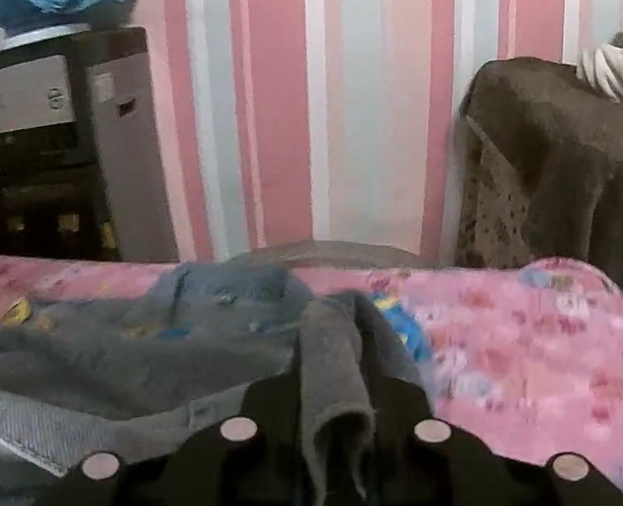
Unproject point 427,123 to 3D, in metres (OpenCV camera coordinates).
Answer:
(0.232, -0.259, 0.863)

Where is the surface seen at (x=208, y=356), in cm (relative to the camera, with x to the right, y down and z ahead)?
(-7.2, 7.2, 30.3)

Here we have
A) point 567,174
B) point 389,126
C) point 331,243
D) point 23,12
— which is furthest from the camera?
point 331,243

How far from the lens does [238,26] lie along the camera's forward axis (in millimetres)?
795

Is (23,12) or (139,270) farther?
(23,12)

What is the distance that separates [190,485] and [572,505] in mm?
63

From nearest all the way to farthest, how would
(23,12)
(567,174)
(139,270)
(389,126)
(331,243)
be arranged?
(567,174), (139,270), (23,12), (389,126), (331,243)

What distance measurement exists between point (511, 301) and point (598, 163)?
190 millimetres

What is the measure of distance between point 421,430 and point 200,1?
90.1 centimetres

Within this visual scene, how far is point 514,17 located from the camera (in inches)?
28.88

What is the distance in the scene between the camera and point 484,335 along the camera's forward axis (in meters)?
0.399

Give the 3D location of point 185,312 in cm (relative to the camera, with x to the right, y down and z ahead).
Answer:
(-12.4, 6.0, 43.3)

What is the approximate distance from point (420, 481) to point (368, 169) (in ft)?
2.906

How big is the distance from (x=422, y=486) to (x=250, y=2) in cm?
88.2

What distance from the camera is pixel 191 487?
2.60 inches

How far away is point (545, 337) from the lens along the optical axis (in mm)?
388

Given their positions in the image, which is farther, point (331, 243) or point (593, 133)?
point (331, 243)

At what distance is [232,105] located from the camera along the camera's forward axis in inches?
34.60

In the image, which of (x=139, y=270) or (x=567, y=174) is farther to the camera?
(x=139, y=270)

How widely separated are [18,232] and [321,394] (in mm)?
876

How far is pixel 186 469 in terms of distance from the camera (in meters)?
0.071

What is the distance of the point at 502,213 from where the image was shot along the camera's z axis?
712 mm

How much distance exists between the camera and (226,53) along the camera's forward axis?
825 millimetres
